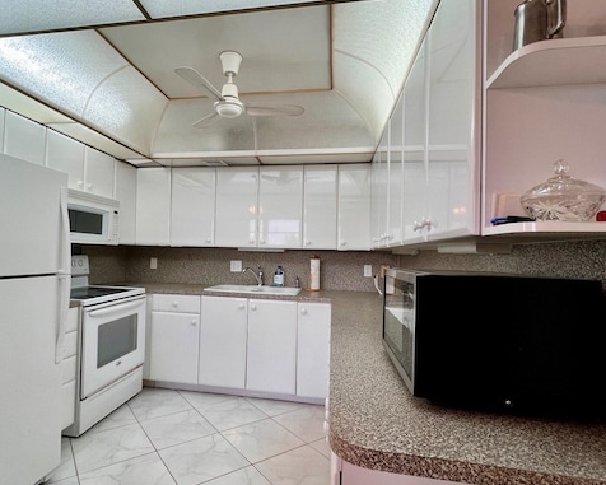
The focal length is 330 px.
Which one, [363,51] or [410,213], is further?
[363,51]

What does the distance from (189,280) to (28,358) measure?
186cm

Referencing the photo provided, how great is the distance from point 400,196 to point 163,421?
2204 millimetres

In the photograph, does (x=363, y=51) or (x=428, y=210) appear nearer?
(x=428, y=210)

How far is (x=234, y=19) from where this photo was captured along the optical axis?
5.62 feet

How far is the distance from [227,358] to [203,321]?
37cm

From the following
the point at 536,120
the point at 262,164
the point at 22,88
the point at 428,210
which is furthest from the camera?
the point at 262,164

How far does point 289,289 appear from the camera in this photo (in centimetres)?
314

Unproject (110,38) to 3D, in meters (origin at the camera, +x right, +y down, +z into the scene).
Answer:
(-1.13, -1.19, 1.90)

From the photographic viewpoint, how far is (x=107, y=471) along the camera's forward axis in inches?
70.3

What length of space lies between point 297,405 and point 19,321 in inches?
77.2

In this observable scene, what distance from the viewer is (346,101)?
256cm

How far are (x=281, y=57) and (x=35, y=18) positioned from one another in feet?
4.11

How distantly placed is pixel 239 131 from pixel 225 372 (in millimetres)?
2020

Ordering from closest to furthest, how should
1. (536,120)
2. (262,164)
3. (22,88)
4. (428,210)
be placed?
(536,120)
(428,210)
(22,88)
(262,164)

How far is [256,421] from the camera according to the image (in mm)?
2356

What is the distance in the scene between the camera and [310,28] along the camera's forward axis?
5.88 feet

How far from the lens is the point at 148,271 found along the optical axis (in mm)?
3419

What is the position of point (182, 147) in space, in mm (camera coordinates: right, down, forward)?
(-1031, -814, 2788)

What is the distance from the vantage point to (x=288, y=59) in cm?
210

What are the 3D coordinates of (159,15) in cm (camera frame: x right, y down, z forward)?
(-59, -93, 134)

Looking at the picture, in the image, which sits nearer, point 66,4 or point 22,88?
point 66,4

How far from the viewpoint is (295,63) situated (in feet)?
7.05
